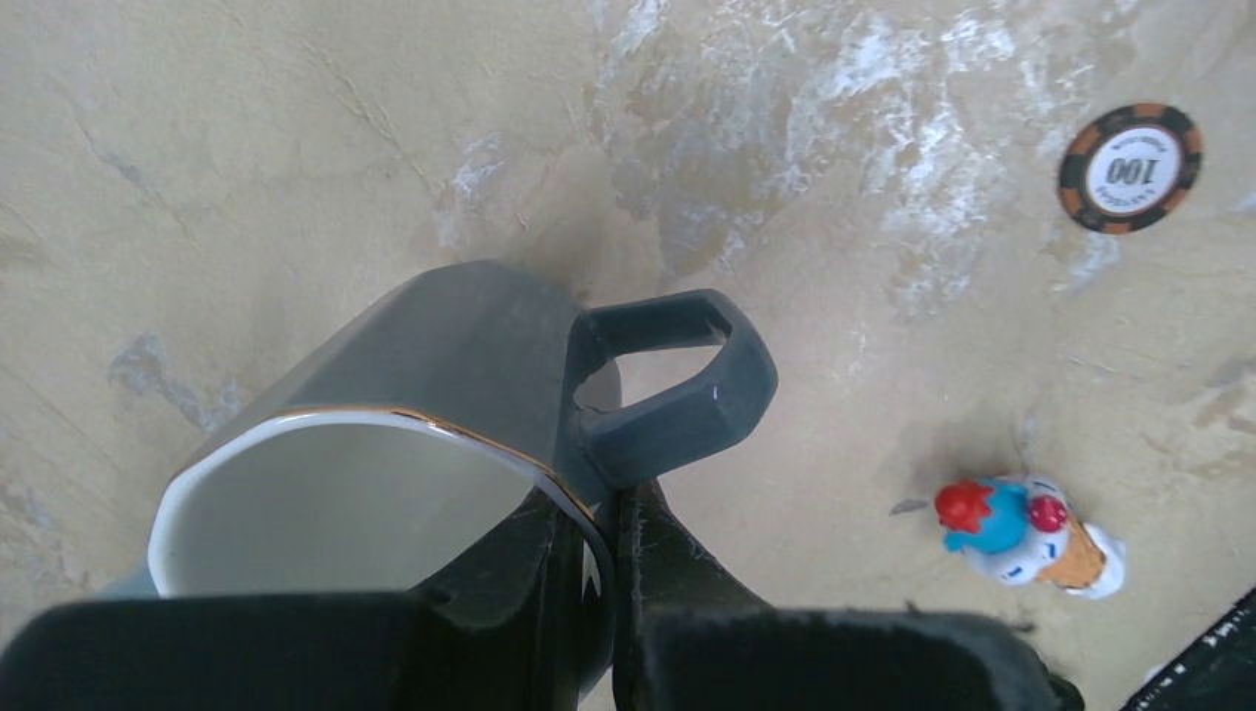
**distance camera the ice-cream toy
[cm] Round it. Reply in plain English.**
Seen from the camera, the ice-cream toy lies at a depth of 22 cm.

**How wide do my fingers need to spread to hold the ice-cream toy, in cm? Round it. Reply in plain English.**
The breadth of the ice-cream toy is about 4 cm.

